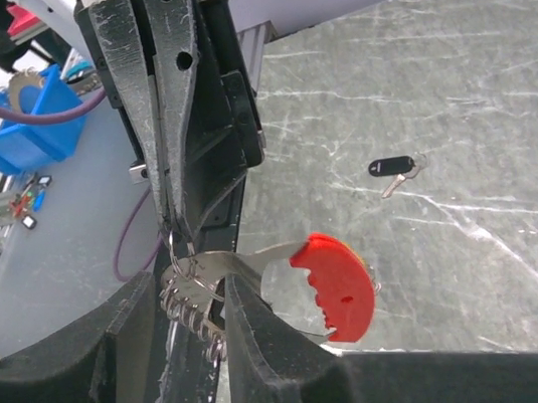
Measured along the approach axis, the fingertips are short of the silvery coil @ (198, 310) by 0.6 centimetres.
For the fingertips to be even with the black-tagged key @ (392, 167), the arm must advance 28.5 centimetres.
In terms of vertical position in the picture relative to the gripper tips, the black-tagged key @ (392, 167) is further up.
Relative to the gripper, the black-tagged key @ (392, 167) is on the right.
